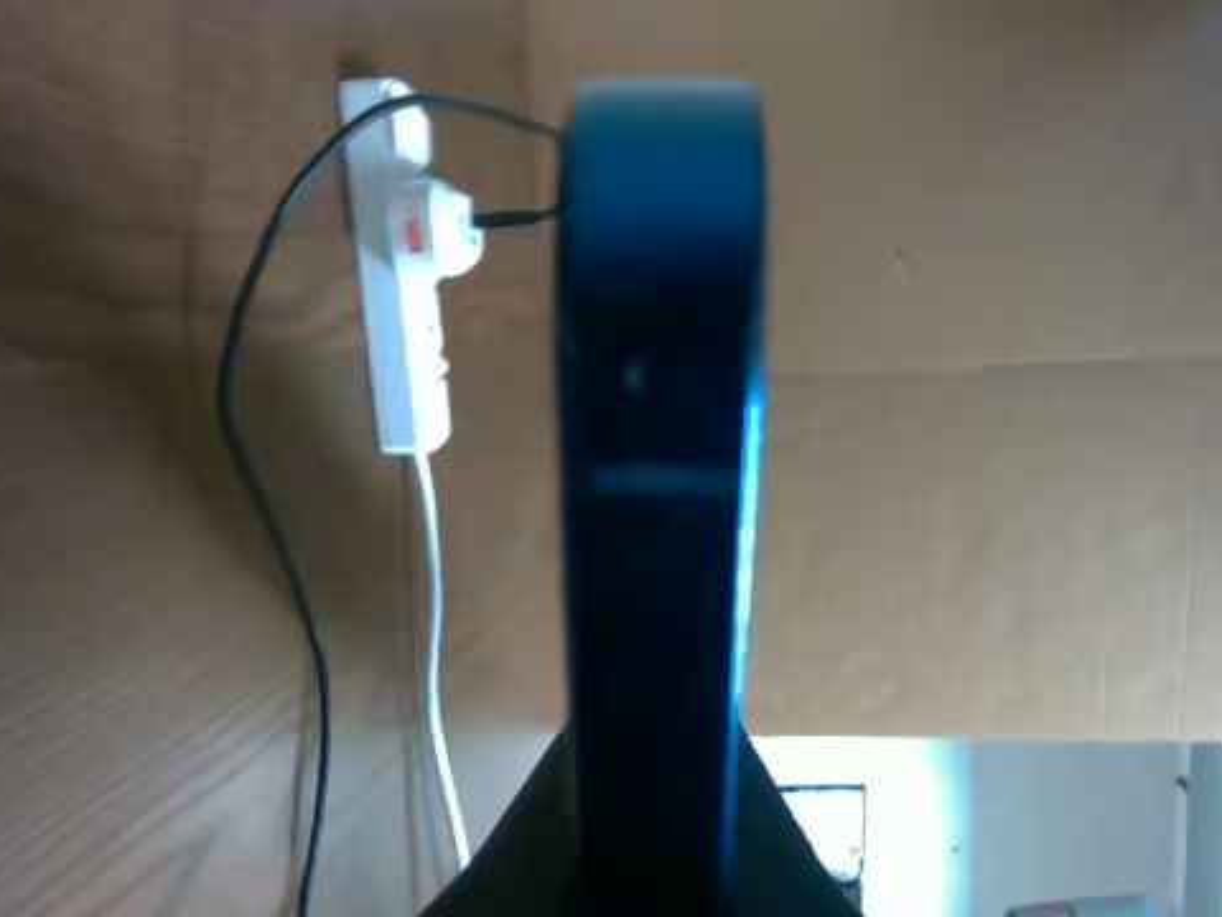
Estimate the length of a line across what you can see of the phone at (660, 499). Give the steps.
Real size ≈ 1.2 cm
Opposite edges: (563, 499), (749, 499)
Apparent size = 749 - 563 = 186 px
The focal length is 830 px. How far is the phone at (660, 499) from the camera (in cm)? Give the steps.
Depth = focal length · real size / apparent size = 830 · 1.2 / 186 = 5.4 cm
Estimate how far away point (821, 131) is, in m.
0.819
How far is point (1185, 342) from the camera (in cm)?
80.2
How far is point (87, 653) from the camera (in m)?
0.260
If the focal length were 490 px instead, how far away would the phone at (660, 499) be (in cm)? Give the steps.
Depth = focal length · real size / apparent size = 490 · 1.2 / 186 = 3.2 cm
